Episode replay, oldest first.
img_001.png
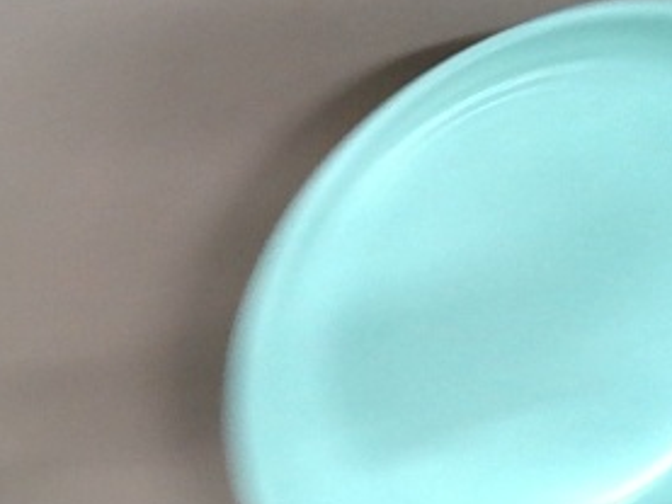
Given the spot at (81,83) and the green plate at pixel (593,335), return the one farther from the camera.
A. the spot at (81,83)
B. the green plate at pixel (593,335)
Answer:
B. the green plate at pixel (593,335)
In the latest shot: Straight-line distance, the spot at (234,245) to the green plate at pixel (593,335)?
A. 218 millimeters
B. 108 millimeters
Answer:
B. 108 millimeters
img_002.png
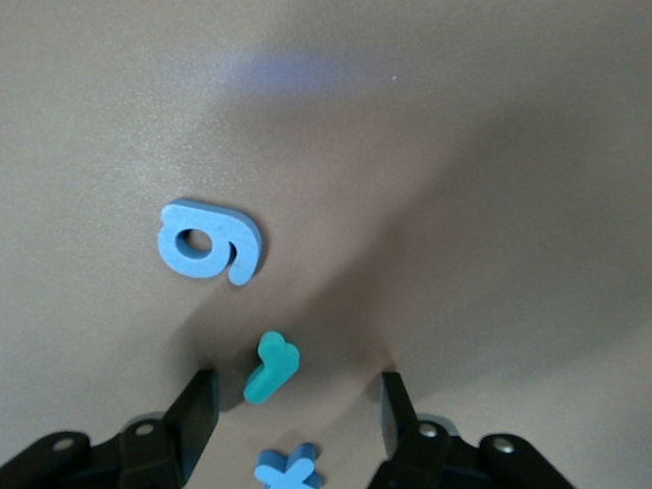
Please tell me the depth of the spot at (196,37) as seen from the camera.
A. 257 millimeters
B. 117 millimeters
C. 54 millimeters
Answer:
B. 117 millimeters
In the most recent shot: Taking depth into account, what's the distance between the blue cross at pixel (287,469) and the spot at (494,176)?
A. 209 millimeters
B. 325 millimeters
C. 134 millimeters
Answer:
C. 134 millimeters
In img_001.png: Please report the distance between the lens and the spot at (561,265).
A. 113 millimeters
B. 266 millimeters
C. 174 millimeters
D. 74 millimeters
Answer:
B. 266 millimeters
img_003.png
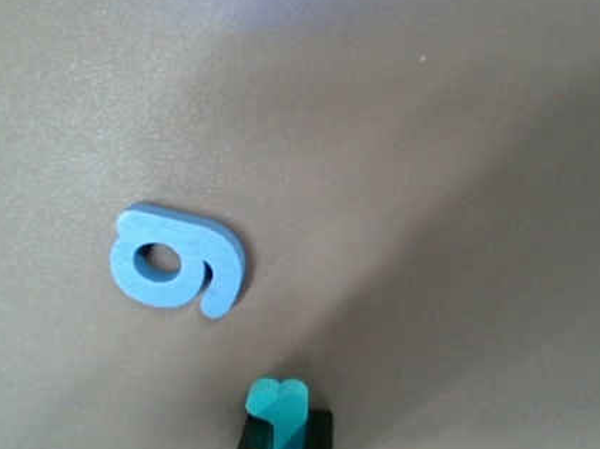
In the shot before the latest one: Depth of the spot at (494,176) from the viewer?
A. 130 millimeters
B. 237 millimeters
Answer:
A. 130 millimeters
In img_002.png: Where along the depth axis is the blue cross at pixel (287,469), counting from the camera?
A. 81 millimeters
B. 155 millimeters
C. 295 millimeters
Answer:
B. 155 millimeters
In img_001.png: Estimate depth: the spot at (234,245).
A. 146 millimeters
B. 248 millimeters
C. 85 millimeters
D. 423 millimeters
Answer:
B. 248 millimeters
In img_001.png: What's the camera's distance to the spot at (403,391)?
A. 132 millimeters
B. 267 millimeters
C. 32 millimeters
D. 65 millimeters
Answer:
B. 267 millimeters
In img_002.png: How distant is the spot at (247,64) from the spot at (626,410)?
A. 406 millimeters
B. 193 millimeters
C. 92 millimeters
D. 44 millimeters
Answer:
B. 193 millimeters
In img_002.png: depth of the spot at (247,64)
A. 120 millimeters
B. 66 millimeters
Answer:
A. 120 millimeters
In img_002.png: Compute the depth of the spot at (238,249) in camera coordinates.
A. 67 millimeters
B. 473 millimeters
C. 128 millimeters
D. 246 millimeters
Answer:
C. 128 millimeters
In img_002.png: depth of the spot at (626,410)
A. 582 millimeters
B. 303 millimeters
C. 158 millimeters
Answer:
C. 158 millimeters
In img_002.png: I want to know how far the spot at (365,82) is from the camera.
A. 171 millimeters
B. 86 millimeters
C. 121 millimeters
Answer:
C. 121 millimeters
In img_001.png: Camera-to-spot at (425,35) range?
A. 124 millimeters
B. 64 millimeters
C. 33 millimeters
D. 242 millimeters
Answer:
D. 242 millimeters
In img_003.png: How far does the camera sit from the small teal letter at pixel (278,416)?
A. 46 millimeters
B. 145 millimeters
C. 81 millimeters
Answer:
B. 145 millimeters
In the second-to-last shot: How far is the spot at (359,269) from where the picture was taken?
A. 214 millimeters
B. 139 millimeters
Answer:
B. 139 millimeters
